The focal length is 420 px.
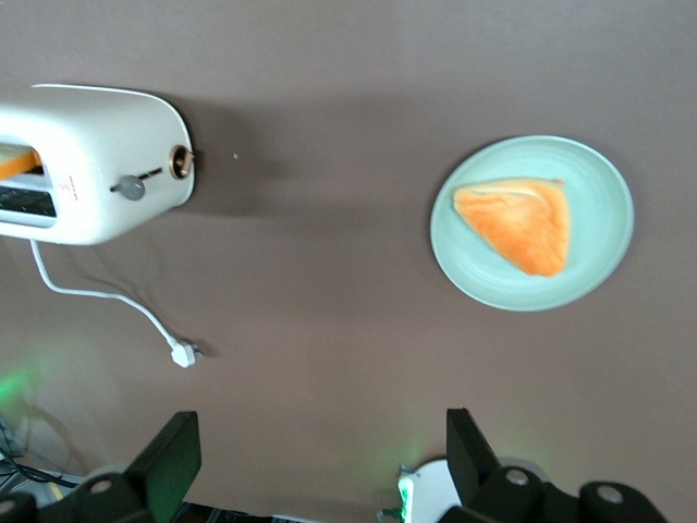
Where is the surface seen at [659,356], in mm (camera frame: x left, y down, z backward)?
(-367, 113, -498)

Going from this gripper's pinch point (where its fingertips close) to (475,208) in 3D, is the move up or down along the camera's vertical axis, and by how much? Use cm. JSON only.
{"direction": "up", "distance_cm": 10.9}

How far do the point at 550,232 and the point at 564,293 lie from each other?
9.0cm

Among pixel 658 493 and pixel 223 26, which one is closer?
pixel 223 26

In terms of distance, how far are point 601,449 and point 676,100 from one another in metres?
0.46

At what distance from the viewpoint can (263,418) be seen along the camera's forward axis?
704 millimetres

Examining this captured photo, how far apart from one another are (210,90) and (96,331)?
0.47 metres

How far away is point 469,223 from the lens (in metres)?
0.45

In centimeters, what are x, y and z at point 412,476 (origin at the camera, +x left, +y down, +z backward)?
(-9.4, 34.1, -66.4)

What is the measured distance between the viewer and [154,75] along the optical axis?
478 millimetres

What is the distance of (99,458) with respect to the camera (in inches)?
34.48

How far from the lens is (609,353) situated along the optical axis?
51.2 cm

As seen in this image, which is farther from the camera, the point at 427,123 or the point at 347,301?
the point at 347,301

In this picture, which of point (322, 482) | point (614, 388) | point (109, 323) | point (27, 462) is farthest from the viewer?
point (27, 462)

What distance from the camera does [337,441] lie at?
0.69m

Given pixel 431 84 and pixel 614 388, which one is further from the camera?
pixel 614 388

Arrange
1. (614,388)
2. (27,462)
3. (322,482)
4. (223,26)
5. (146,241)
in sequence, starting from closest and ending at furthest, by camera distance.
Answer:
(223,26) → (614,388) → (146,241) → (322,482) → (27,462)

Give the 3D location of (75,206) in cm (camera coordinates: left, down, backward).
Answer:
(25.5, -5.2, -38.3)

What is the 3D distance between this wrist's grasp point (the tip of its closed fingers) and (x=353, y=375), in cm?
47.5

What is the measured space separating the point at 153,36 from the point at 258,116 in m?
0.14

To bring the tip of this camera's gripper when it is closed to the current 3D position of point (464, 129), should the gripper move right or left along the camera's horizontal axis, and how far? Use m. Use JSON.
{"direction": "right", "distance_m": 0.124}

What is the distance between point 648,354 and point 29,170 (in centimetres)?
70.0

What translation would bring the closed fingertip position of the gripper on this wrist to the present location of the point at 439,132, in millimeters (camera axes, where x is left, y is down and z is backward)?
(-100, -190, -284)

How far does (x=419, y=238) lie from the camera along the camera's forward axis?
19.56 inches

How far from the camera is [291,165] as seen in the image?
0.49 meters

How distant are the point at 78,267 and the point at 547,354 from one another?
0.69 m

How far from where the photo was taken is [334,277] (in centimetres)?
54.8
